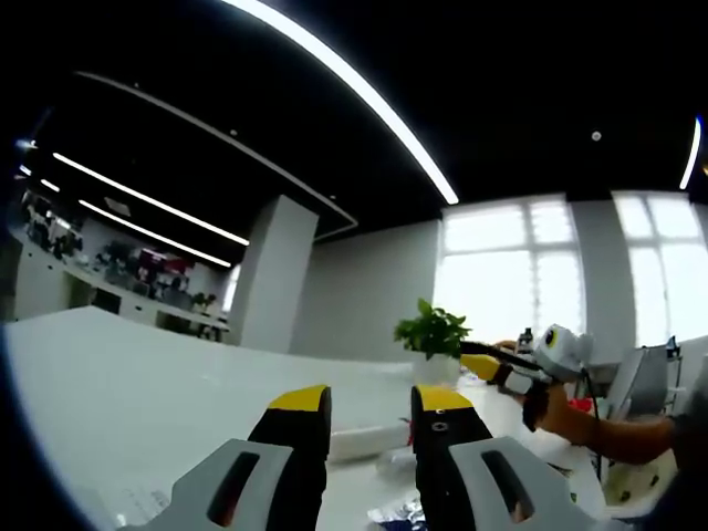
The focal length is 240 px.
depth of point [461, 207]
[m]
2.640
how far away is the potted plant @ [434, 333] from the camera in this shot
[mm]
984
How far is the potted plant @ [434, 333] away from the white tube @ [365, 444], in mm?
825
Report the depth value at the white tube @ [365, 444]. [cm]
21.9
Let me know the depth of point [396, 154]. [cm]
223.7
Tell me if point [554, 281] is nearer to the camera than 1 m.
no
